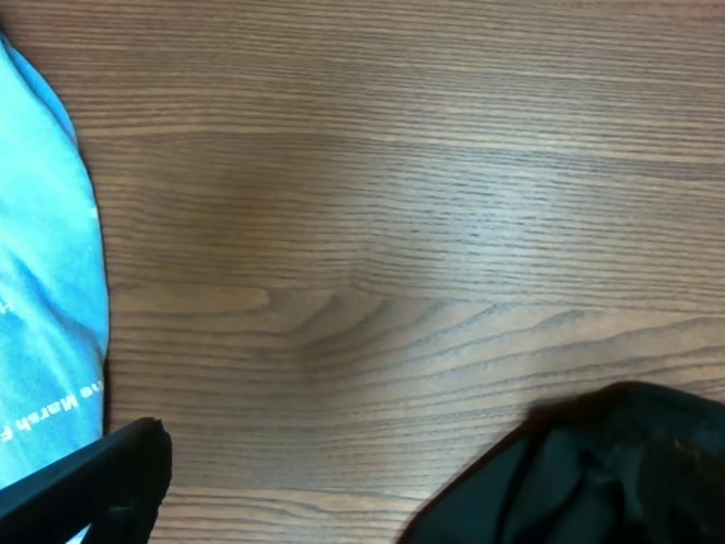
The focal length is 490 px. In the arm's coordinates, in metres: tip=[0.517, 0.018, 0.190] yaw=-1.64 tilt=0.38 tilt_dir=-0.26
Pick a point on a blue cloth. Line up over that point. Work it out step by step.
Blue cloth: at (15, 287)
Where the gripper would land: (382, 302)
Offset right in the picture ≈ -0.197 m
Offset up in the picture ≈ 0.009 m
Picture right, in the arm's axes = (cos(yaw), sin(yaw)) = (cos(-1.64), sin(-1.64)) = (-0.069, -0.998)
Picture up, in the arm's axes = (-sin(yaw), cos(yaw)) = (0.998, -0.069)
Move = offset right × picture right + offset up × picture up = -0.197 × (-0.069, -0.998) + 0.009 × (0.998, -0.069) = (0.023, 0.196) m
Goal = tip + move = (0.517, 0.018) + (0.023, 0.196) = (0.540, 0.214) m
Length of the move = √(0.023² + 0.196²) = 0.197 m
Lined up already (within 0.02 m)? 0.197 ≥ 0.02, so no
